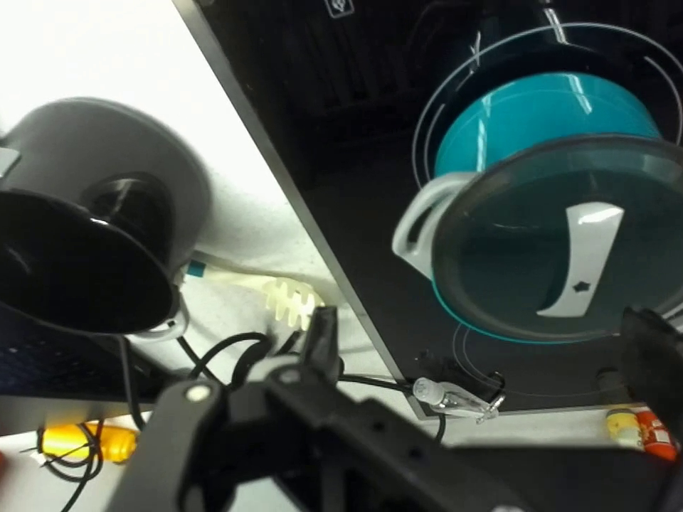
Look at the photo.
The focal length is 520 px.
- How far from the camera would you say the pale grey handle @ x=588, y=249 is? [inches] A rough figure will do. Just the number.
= 7
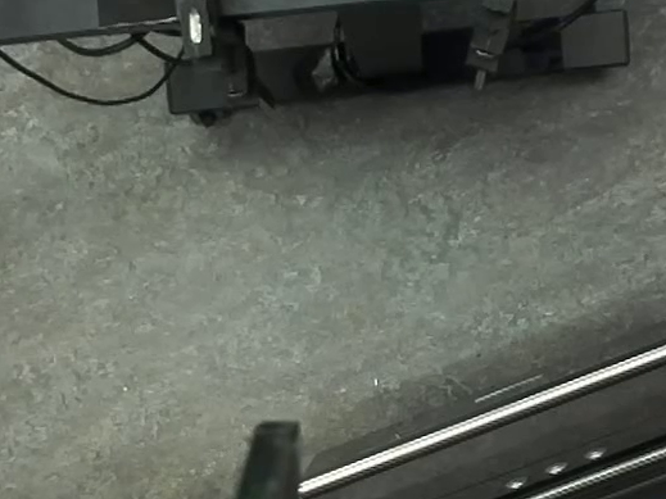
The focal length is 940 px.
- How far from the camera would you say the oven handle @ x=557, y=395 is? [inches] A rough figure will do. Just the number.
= 29
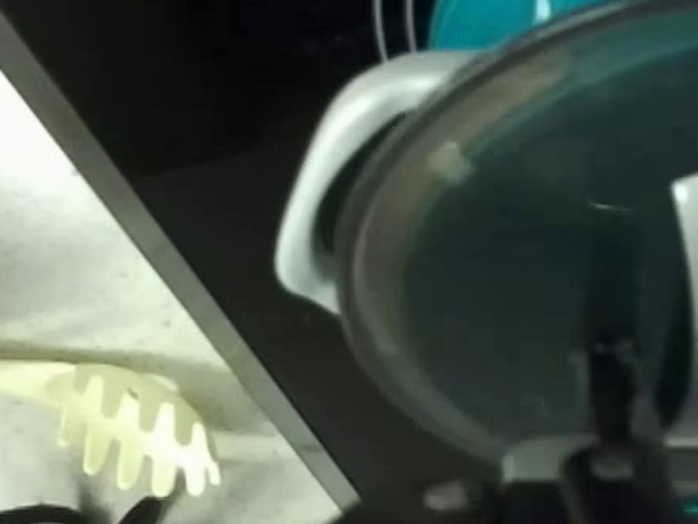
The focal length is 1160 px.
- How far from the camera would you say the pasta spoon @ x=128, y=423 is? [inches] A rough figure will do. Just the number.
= 13
